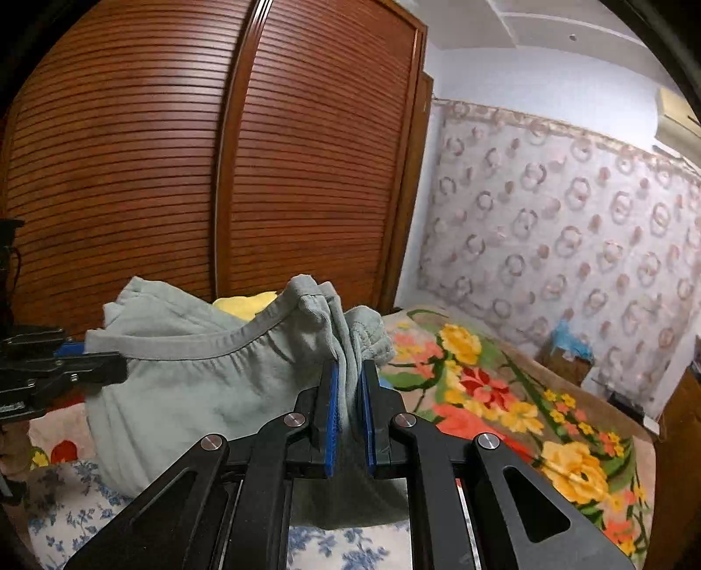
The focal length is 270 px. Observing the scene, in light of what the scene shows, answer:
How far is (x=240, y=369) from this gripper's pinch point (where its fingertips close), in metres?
0.099

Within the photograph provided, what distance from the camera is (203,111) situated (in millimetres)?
573

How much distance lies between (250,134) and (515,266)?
1.603 metres

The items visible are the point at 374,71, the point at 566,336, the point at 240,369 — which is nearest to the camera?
the point at 240,369

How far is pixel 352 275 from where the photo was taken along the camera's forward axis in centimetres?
123.7

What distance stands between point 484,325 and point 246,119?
5.861ft

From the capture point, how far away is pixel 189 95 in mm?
519

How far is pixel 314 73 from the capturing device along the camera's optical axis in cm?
68.9

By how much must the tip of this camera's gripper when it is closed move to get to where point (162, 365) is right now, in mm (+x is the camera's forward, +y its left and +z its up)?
(48, 149, -14)

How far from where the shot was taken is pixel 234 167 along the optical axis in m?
0.686

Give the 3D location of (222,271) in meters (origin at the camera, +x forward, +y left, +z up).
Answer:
(0.794, 0.399, 0.094)

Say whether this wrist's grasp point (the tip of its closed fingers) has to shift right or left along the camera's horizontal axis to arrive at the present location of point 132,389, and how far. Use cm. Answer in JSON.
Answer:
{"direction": "left", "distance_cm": 16.9}

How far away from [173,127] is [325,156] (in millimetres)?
534

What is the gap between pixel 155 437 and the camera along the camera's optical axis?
5.62 inches

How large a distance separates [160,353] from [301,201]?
32.25 inches

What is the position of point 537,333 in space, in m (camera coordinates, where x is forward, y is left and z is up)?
(1.467, -1.182, -0.197)

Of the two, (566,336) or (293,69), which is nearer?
(293,69)

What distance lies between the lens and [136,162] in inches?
19.86

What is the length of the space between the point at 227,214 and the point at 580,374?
5.902 ft

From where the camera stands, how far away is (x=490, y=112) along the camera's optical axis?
132.3cm

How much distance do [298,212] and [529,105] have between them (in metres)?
1.615

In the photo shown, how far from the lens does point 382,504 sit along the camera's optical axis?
0.100m

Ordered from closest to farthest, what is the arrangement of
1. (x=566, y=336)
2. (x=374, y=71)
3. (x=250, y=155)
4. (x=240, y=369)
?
(x=240, y=369) < (x=250, y=155) < (x=374, y=71) < (x=566, y=336)

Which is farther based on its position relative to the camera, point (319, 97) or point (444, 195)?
point (444, 195)

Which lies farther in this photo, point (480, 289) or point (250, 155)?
point (480, 289)

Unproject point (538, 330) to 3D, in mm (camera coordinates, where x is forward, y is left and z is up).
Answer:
(1462, -1185, -183)

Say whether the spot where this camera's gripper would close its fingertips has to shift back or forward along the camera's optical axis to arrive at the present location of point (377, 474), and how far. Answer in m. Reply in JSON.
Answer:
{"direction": "back", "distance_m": 0.060}
